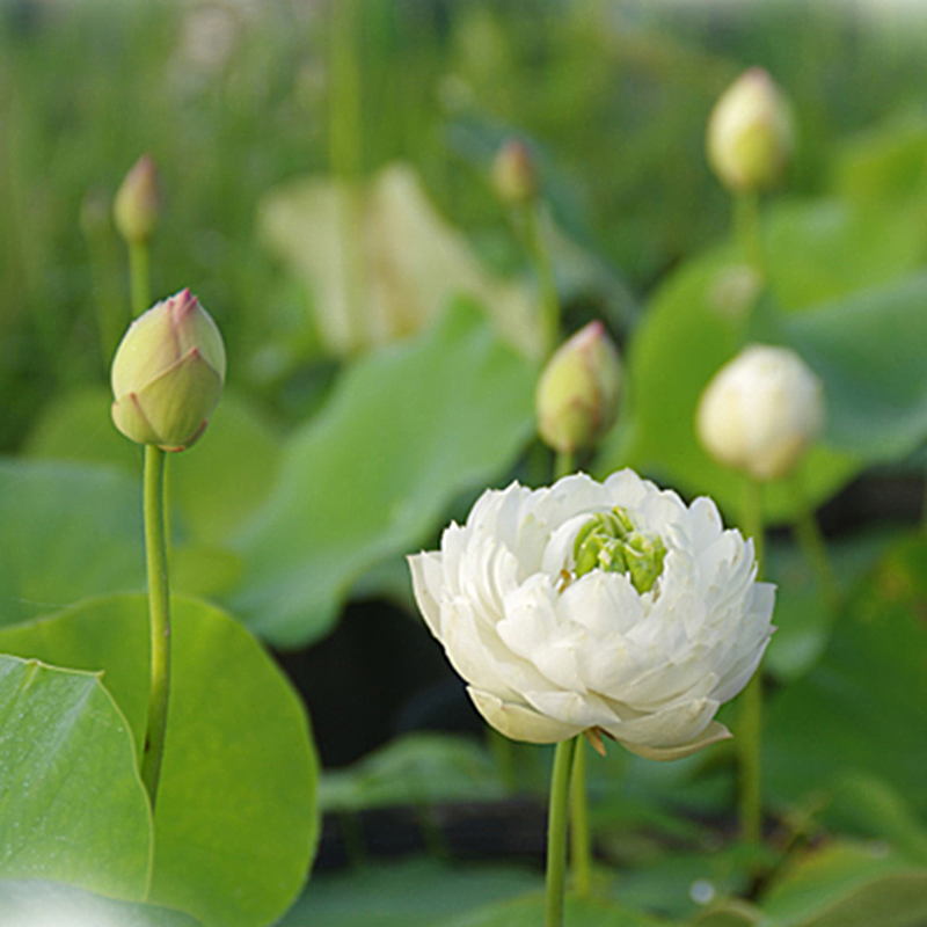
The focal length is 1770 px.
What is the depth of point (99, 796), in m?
0.726
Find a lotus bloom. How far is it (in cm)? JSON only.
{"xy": [597, 612], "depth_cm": 67.8}
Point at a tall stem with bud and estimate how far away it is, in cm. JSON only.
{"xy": [155, 618], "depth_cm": 74.2}
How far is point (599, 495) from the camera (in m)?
0.735
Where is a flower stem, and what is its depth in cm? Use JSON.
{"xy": [750, 695], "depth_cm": 116.7}
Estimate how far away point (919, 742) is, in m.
1.343
